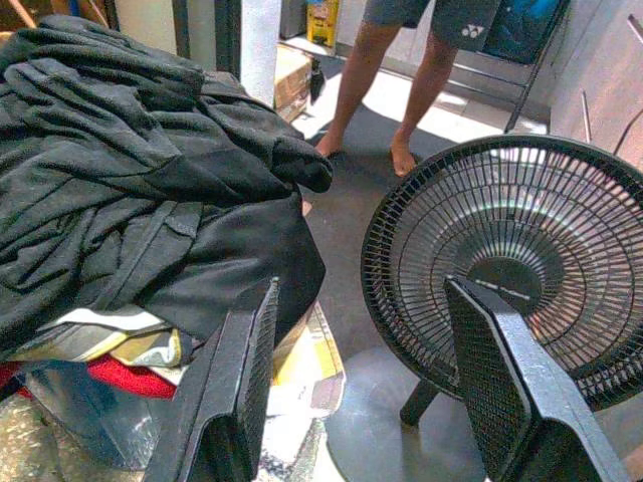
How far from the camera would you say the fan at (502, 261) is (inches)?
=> I'd say 17.1in.
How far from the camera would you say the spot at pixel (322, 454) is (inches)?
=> I'd say 27.5in.
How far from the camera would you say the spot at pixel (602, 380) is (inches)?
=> I'd say 16.5in.
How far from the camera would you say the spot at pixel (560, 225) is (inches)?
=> I'd say 16.1in.
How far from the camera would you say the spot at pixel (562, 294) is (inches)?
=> I'd say 16.6in.
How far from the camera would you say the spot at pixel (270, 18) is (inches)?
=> I'd say 42.1in.
